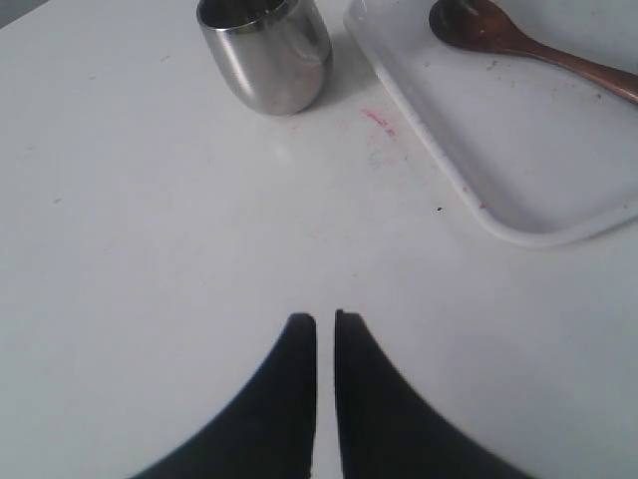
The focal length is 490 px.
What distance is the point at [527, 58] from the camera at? 41.5 cm
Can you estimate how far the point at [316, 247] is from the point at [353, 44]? 24.2 cm
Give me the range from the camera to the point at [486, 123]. 38.9 cm
